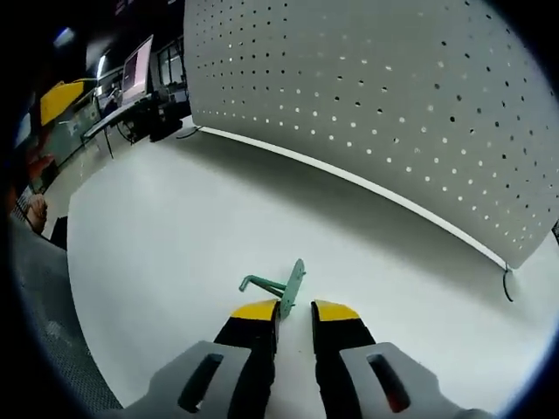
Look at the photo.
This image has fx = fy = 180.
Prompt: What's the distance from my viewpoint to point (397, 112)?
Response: Approximately 14.5 cm.

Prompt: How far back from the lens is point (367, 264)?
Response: Roughly 15.0 cm from the viewpoint.

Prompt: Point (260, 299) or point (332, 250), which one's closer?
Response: The closer one is point (260, 299).

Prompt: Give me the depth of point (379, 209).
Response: Maybe 20.0 cm.

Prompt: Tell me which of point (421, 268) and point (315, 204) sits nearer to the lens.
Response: Point (421, 268) is nearer.

